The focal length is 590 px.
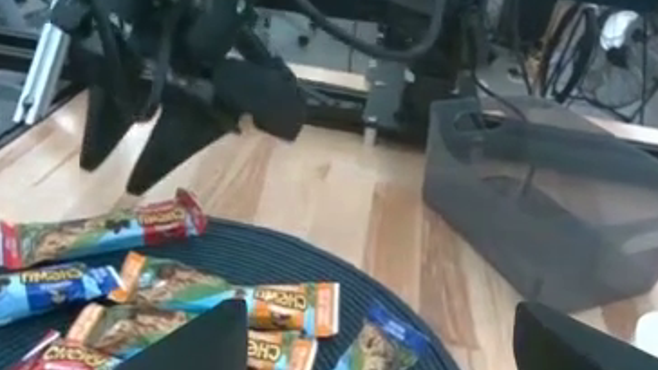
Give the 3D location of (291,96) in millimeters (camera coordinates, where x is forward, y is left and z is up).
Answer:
(353, 22, 52)

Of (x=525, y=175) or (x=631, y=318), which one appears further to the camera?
(x=525, y=175)

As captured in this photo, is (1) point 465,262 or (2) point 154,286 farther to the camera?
(1) point 465,262

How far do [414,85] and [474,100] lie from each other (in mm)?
89

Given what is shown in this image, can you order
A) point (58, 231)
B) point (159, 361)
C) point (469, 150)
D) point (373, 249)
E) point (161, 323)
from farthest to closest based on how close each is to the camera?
point (469, 150)
point (373, 249)
point (58, 231)
point (161, 323)
point (159, 361)

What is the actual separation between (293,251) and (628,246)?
8.88 inches

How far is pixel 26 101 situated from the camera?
0.546 m

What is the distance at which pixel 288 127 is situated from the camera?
0.359 metres

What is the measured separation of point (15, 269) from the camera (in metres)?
0.361

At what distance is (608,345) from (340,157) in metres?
0.487

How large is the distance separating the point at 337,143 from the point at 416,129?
83 mm

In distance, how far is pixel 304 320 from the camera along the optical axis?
34.4 centimetres

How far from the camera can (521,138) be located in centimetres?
54.5

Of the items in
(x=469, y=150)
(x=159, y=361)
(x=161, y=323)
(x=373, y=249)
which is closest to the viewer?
(x=159, y=361)

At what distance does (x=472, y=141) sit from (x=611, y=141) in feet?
0.374

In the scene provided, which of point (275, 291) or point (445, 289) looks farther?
point (445, 289)

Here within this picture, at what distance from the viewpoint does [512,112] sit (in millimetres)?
544

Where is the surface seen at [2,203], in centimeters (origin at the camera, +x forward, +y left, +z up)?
(43.0, 24.0, -1.3)

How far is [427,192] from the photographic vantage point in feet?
1.666

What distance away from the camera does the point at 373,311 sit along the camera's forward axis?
348 millimetres

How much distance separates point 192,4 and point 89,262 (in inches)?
6.92

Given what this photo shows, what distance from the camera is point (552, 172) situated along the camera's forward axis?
540 millimetres

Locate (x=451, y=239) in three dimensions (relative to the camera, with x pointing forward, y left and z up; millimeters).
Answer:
(469, -98, -44)
